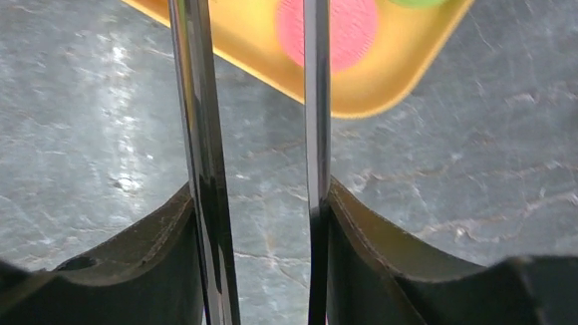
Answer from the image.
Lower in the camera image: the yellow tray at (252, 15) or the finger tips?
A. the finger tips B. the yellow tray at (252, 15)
A.

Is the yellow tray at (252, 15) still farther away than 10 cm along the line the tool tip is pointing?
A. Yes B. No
B.

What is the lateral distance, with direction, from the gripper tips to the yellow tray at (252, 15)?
Left: 0.5 cm.

